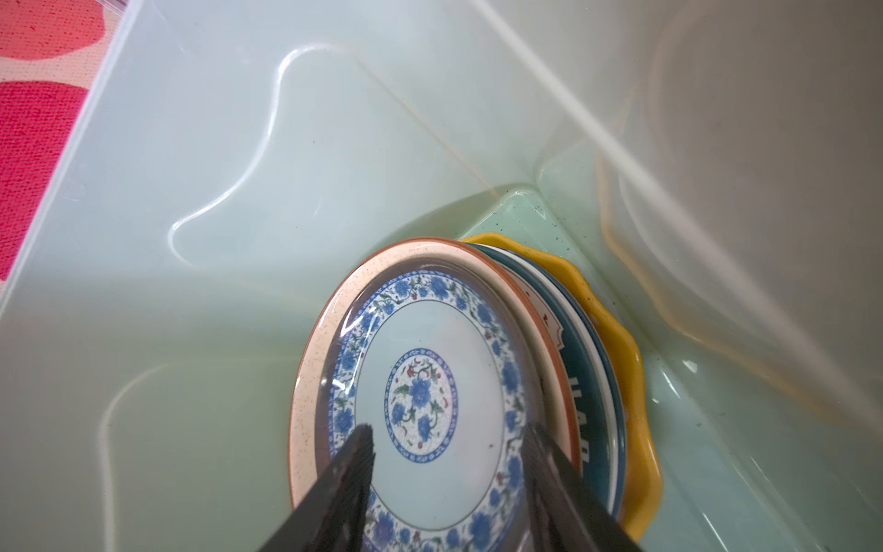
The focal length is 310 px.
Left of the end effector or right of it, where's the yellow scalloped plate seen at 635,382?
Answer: right
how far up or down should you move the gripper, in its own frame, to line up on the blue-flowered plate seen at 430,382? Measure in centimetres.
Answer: 4.6 cm down
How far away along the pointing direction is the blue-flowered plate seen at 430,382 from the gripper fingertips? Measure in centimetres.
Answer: 6.5 cm
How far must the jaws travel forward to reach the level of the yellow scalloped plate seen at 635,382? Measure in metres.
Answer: 0.038 m
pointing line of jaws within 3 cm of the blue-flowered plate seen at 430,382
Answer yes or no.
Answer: no
